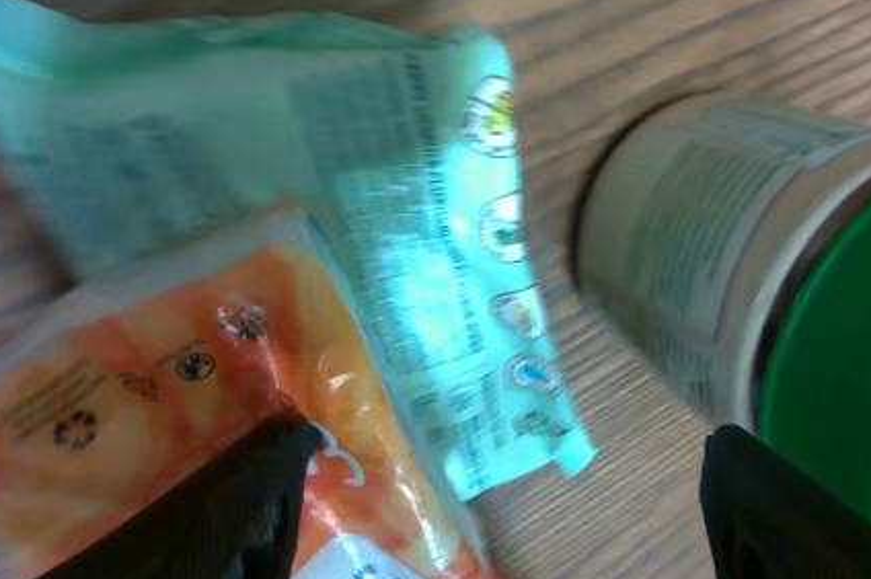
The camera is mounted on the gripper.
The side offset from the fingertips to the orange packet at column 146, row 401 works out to 5.1 centimetres to the left.
